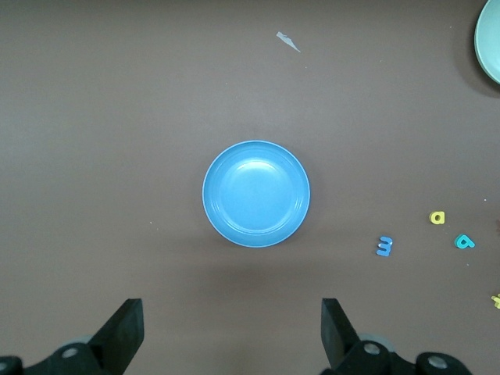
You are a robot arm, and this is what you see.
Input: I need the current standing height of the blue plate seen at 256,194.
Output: 0.9 inches
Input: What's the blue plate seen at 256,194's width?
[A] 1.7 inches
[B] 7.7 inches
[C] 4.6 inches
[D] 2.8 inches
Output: B
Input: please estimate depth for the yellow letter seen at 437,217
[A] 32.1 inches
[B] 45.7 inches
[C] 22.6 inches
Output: C
